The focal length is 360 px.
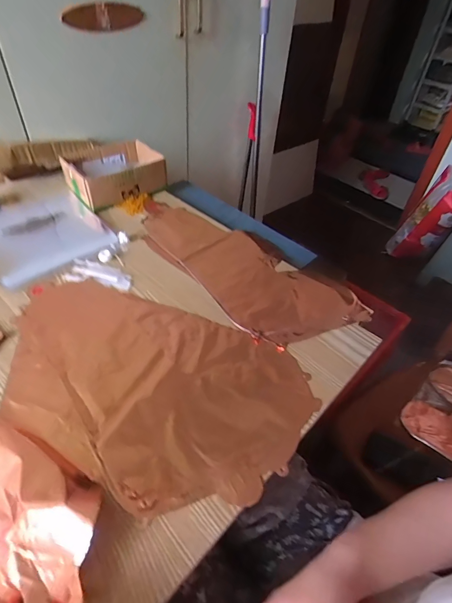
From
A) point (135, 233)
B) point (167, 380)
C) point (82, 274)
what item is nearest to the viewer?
point (167, 380)

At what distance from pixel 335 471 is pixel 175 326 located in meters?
0.487

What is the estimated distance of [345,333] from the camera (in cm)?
55.9

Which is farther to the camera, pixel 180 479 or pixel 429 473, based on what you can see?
pixel 429 473

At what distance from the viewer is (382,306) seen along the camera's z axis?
0.987m

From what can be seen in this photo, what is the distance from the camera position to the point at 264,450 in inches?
16.38

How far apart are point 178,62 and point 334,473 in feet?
3.717

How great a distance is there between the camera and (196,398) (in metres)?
0.456

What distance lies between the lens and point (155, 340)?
1.707ft

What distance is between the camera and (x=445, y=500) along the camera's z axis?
1.258 ft

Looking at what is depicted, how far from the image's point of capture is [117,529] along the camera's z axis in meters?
0.357

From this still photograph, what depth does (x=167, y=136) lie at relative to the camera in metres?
1.215

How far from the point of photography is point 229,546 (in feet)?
1.640

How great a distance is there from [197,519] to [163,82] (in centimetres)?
109.3

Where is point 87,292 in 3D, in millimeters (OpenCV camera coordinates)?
(-222, -14, 577)

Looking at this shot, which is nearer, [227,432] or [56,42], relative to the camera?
[227,432]

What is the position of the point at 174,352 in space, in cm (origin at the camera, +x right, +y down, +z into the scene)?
(-7.3, 7.2, 50.7)

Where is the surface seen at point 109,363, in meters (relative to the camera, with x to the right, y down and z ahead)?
(-0.157, 0.083, 0.489)

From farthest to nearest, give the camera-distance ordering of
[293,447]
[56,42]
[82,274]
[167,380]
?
[56,42] → [82,274] → [167,380] → [293,447]

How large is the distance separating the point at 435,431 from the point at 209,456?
2.240 feet

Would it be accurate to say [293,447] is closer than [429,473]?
Yes

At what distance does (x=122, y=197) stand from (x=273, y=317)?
1.421 ft

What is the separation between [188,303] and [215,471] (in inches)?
10.39
